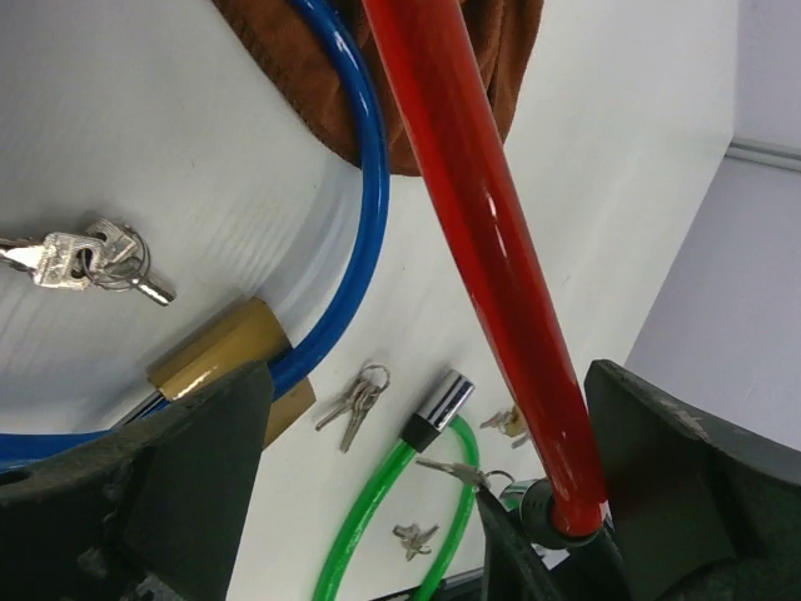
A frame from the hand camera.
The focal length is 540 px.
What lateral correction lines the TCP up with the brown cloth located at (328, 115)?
Looks like 3.9cm left.
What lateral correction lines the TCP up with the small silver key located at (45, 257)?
Looks like 11.0cm left.
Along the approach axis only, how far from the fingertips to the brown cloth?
About 11.1cm, forward only.
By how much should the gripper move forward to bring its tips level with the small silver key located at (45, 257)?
Approx. 2.9cm.
